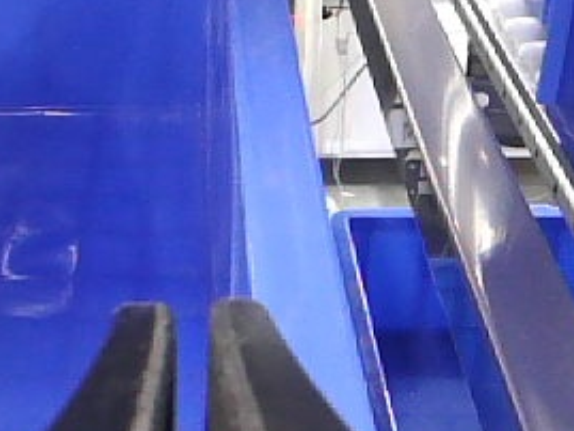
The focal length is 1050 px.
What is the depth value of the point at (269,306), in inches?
8.0 inches or so.
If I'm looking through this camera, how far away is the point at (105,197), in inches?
Maybe 20.5 inches.
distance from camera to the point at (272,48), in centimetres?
Maybe 29.2 centimetres.
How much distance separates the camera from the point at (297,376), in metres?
Depth: 0.100 metres.
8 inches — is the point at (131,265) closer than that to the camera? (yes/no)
no
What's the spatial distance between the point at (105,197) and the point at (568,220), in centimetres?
Roughly 23.9 centimetres.
